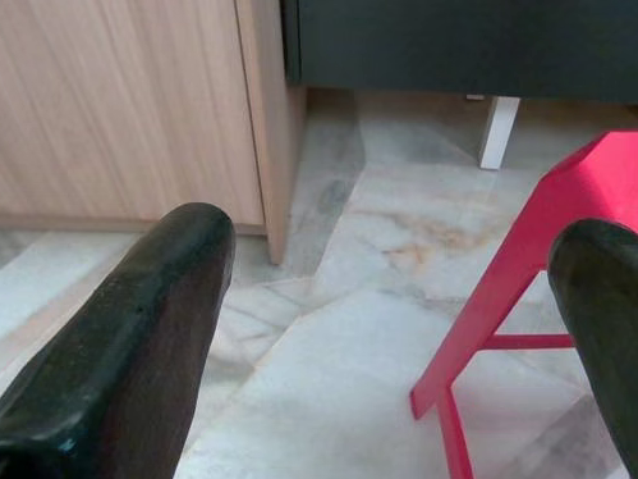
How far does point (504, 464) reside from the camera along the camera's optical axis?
625 millimetres

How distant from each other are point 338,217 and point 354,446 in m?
0.396

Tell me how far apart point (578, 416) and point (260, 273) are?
0.498 meters

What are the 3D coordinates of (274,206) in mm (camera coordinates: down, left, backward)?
(-47, 63, -741)

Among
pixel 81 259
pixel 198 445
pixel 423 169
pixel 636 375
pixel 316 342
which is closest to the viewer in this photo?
pixel 636 375

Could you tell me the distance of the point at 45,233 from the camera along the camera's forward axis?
0.878m

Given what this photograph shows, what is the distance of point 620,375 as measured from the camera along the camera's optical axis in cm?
7.9

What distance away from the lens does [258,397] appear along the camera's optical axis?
2.269 ft

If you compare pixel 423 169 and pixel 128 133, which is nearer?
pixel 128 133

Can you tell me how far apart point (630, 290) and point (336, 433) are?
2.067 feet

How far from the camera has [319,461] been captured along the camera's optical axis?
2.086 ft

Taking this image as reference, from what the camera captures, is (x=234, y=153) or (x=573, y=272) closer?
(x=573, y=272)

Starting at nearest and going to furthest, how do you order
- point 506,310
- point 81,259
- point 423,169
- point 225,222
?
1. point 225,222
2. point 506,310
3. point 81,259
4. point 423,169

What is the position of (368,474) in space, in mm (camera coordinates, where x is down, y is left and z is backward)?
(281, -60, -624)

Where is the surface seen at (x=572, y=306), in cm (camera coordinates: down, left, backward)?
(1.3, -4.7, -9.4)

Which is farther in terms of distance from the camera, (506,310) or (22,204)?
(22,204)

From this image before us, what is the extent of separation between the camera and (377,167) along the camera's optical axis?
1000mm

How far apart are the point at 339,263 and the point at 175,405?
0.764m

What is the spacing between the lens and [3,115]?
651 mm

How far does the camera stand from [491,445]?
641mm

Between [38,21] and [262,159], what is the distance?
0.281m

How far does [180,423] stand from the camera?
8.3 centimetres

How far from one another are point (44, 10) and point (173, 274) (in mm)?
586
